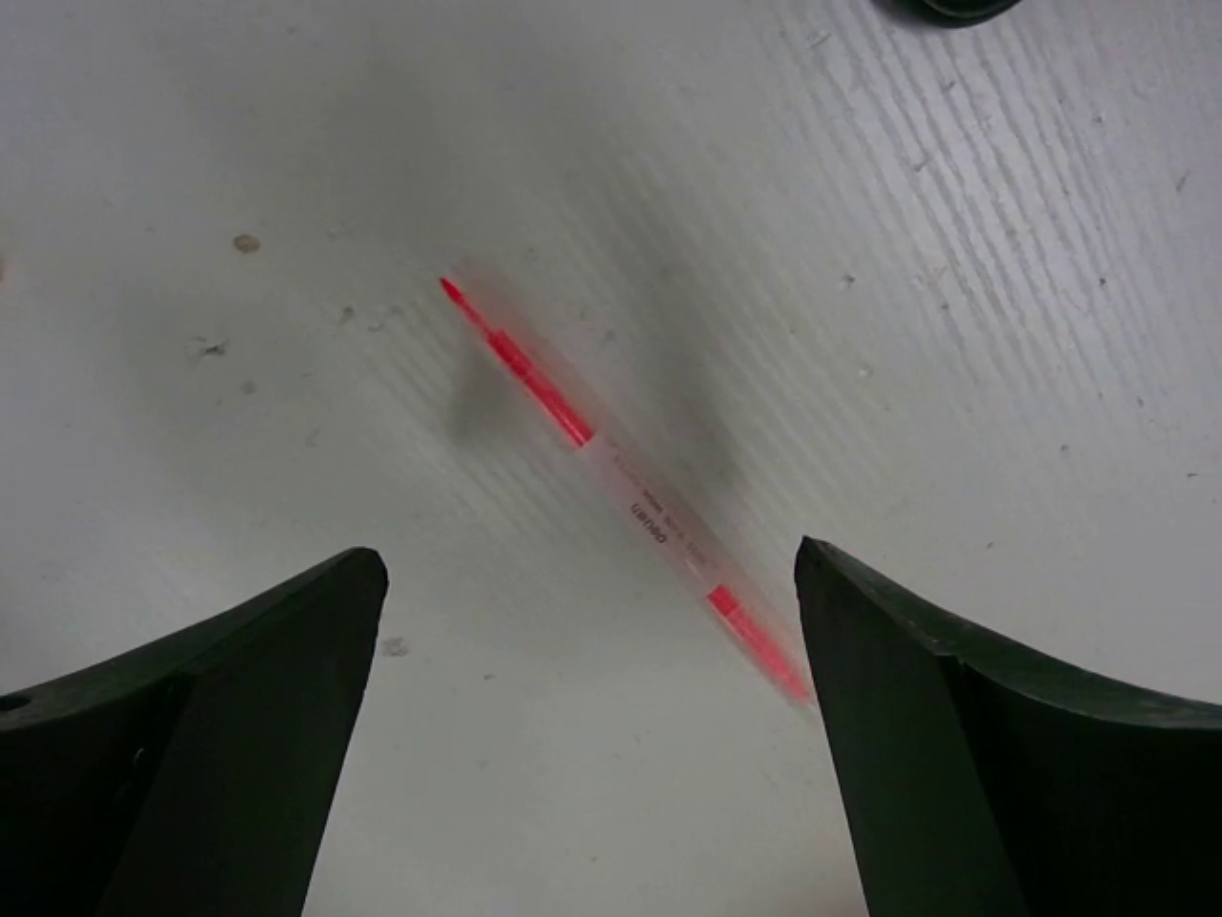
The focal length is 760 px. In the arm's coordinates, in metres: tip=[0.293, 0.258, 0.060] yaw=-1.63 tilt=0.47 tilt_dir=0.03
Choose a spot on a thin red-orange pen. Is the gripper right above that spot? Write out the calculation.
Thin red-orange pen: pixel (615, 482)
Going straight down, the gripper lands at: (599, 491)
Gap right in the picture ≈ 0.004 m
Gap up in the picture ≈ 0.002 m
Picture right, in the arm's axes = (cos(yaw), sin(yaw)) = (cos(-1.63), sin(-1.63)) = (-0.059, -0.998)
Picture up, in the arm's axes = (-sin(yaw), cos(yaw)) = (0.998, -0.059)
Move = gap right · picture right + gap up · picture up = 0.004 · (-0.059, -0.998) + 0.002 · (0.998, -0.059) = (0.002, -0.004) m
Target = tip + move = (0.293, 0.258) + (0.002, -0.004) = (0.295, 0.254) m
Distance to move = √(0.002² + (-0.004)²) = 0.004 m
Lined up (within 0.02 m)? 0.004 < 0.02, so yes
